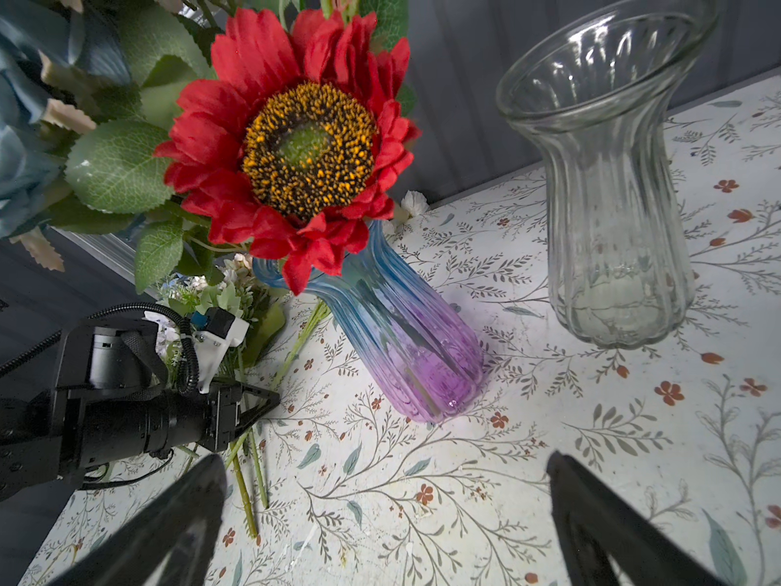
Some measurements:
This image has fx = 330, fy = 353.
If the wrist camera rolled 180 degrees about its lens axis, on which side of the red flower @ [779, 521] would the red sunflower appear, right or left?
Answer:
right
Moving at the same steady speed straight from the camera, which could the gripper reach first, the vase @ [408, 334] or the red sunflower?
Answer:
the red sunflower
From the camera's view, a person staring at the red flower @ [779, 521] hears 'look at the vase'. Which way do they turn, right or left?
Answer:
left
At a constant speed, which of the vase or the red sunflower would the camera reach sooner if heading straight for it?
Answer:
the red sunflower
